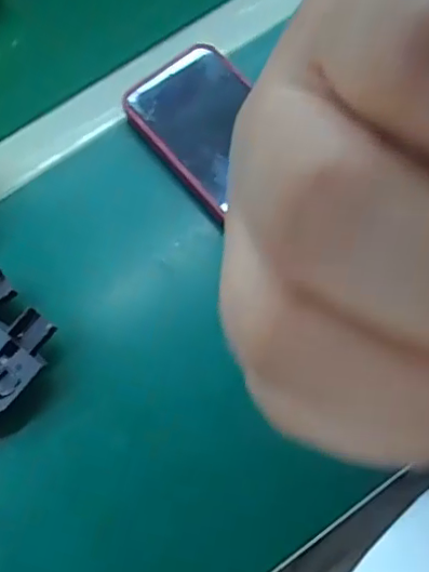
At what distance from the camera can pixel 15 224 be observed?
1.426 ft

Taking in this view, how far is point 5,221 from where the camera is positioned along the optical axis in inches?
17.07

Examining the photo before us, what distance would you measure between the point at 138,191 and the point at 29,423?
0.17m

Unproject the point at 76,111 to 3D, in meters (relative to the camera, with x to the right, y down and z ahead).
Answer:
(-0.101, -0.125, 0.453)

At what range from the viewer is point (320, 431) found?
12.6cm

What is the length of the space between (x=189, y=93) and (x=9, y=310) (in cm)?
19.3

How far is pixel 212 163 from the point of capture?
419 millimetres

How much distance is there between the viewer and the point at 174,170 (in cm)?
43.0

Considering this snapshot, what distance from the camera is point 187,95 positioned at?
1.442ft

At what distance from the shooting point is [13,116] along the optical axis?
574 mm

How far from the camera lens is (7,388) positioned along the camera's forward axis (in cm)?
36.3

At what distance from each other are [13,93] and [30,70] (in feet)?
0.09

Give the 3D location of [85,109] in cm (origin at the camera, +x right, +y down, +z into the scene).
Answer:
(-9.4, -12.7, 45.5)

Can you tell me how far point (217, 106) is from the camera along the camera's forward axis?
0.45 m

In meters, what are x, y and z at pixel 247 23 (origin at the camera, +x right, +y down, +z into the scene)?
(0.025, -0.202, 0.494)
